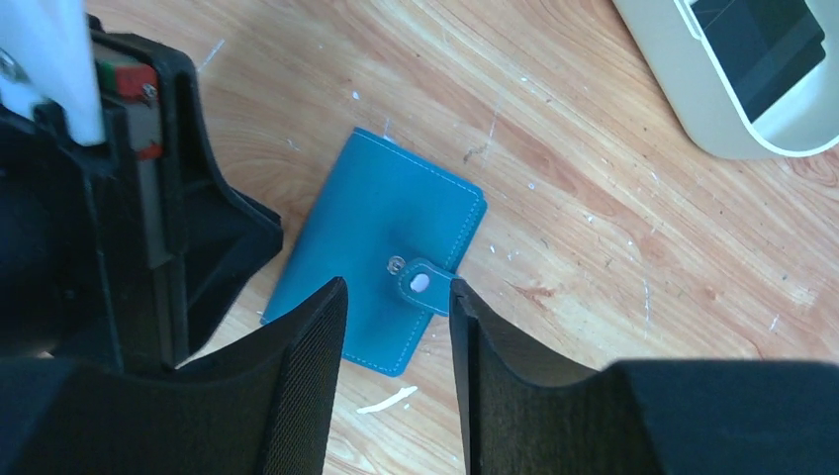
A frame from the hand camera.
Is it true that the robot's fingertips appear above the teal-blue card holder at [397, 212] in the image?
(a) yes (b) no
b
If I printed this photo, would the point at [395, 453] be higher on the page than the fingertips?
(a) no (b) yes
a
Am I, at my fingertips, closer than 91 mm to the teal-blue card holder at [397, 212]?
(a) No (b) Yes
b
